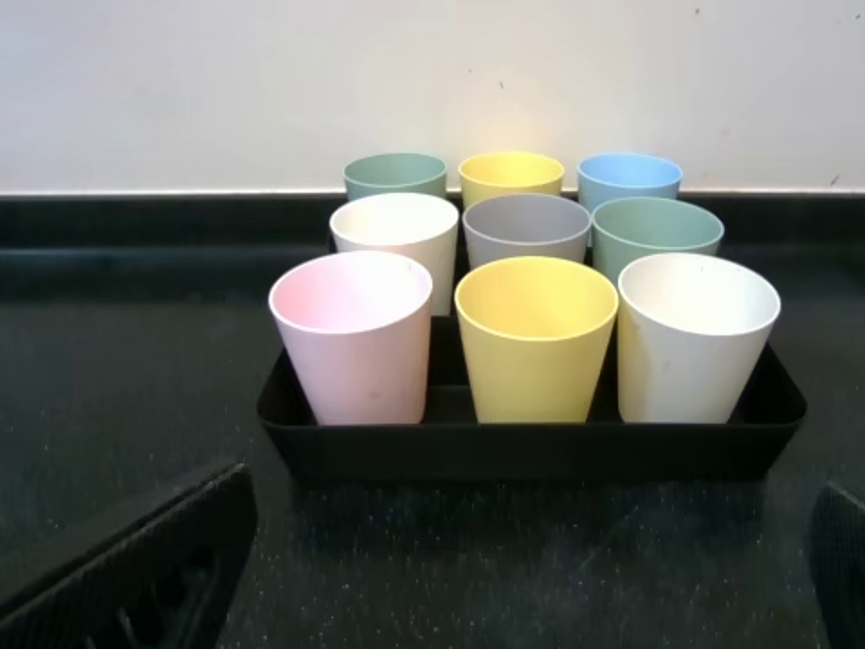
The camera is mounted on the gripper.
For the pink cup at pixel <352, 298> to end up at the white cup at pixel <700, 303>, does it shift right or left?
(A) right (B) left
A

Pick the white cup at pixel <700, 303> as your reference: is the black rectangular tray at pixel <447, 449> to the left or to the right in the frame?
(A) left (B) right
A

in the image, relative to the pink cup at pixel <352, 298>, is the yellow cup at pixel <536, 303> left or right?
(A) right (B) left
A

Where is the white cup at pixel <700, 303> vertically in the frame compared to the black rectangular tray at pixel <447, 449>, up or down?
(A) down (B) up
B

